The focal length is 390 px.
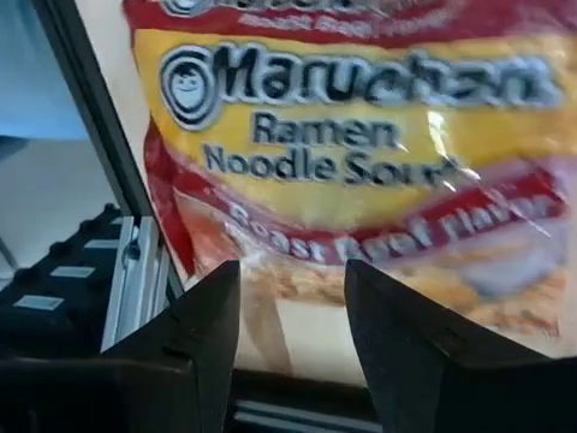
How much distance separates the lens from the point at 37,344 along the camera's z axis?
285 millimetres

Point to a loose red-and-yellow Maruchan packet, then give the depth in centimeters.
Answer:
[350, 156], 12.5 centimeters

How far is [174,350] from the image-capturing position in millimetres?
60

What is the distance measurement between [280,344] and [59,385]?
18.6cm

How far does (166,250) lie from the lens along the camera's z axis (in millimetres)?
192

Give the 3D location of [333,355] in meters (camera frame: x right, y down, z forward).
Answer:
(0.023, 0.072, 0.204)

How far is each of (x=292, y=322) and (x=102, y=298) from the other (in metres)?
0.18

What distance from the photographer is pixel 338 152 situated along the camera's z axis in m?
0.13

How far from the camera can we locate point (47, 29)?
0.507 ft

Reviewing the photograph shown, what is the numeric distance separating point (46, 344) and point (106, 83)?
223 mm

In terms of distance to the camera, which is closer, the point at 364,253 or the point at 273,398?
the point at 364,253

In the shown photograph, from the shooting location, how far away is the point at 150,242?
184 mm

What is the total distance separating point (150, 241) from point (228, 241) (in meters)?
0.05

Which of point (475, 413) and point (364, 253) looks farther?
point (364, 253)

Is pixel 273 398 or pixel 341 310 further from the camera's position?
pixel 273 398

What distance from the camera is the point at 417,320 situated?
0.246 feet

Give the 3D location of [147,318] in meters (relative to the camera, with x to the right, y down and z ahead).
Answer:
(-0.068, 0.049, 0.184)

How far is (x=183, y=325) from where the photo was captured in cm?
6.8
